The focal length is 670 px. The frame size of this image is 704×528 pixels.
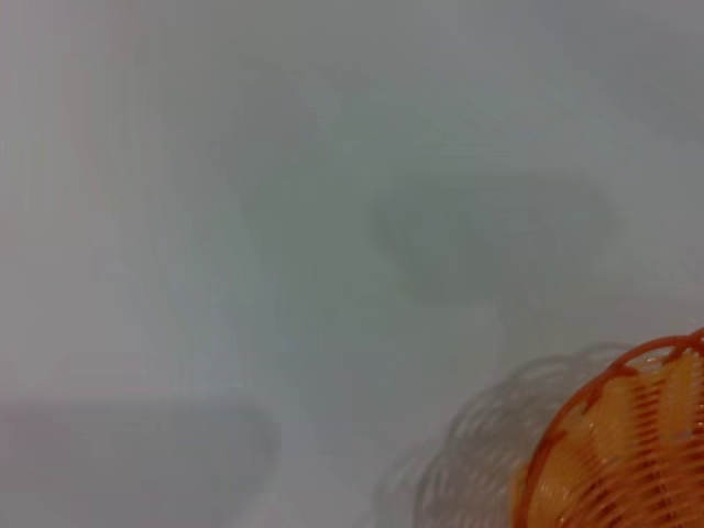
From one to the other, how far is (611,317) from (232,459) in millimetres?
159

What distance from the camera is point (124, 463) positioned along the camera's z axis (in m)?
0.20

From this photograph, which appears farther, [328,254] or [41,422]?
[328,254]

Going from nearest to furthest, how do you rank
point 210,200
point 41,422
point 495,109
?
point 41,422 → point 210,200 → point 495,109

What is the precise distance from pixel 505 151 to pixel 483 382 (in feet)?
0.36

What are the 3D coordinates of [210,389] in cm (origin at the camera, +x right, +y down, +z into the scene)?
(-4.3, 4.0, 21.7)

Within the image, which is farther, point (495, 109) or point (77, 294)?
point (495, 109)

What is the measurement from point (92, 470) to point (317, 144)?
14.8 centimetres

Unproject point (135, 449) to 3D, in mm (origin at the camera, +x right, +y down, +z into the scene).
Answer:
(-63, 55, 204)

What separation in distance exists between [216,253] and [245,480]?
8.0 centimetres

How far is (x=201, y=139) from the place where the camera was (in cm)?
26.2

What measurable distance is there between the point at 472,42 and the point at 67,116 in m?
0.19

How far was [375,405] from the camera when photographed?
22.9 centimetres

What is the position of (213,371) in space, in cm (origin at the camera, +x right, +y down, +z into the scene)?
(-4.3, 3.4, 22.0)

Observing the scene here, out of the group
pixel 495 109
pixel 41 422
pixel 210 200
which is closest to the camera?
pixel 41 422

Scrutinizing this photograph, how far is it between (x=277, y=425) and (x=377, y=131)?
135mm

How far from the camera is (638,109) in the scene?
13.09 inches

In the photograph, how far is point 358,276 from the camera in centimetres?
25.1

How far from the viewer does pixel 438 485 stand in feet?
0.72

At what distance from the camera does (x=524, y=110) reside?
313mm

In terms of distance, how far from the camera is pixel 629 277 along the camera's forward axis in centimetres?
28.2

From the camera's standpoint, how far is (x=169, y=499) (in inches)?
7.86

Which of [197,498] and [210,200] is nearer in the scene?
[197,498]
